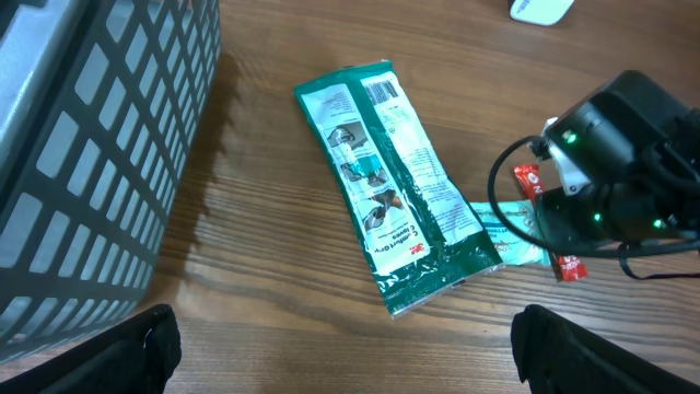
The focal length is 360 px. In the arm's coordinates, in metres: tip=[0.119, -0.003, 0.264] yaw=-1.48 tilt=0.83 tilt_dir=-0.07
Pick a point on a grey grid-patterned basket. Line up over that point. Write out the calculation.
Grey grid-patterned basket: at (115, 66)
Spot straight below the gripper: (301, 328)
Gap right in the image ~ -0.117 m
Gap up in the image ~ 0.130 m
Image right, in the arm's axes = (cos(yaw), sin(yaw)) = (cos(-1.48), sin(-1.48)) = (0.091, -0.996)
Image up, in the arm's axes = (-sin(yaw), cos(yaw)) = (0.996, 0.091)
Move = gap right * image right + gap up * image up = -0.117 * (0.091, -0.996) + 0.130 * (0.996, 0.091) = (0.119, 0.128) m
Goal = tip + move = (0.119, -0.003) + (0.119, 0.128) = (0.238, 0.125) m
Distance to move = sqrt(0.119**2 + 0.128**2) = 0.175 m
Lined up already (within 0.02 m)? 0.175 >= 0.02, so no
